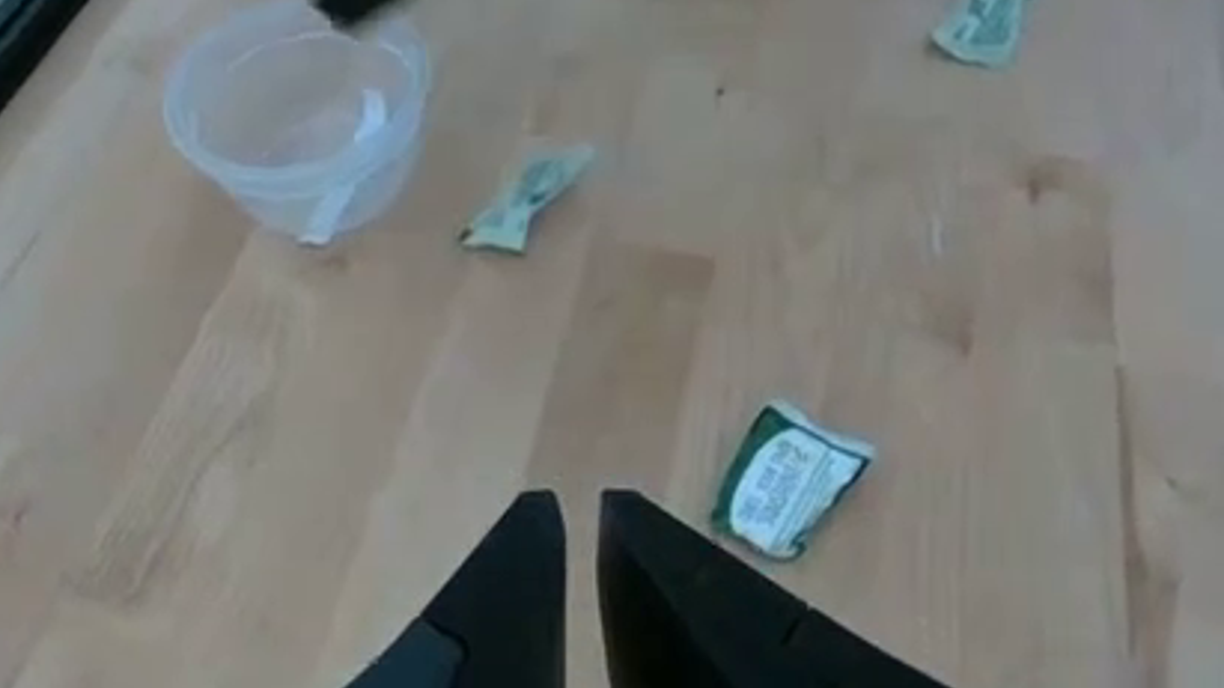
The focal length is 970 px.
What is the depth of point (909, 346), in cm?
34.3
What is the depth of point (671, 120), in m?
0.417
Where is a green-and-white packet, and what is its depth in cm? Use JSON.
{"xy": [802, 463], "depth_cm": 31.7}
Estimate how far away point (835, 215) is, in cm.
37.9
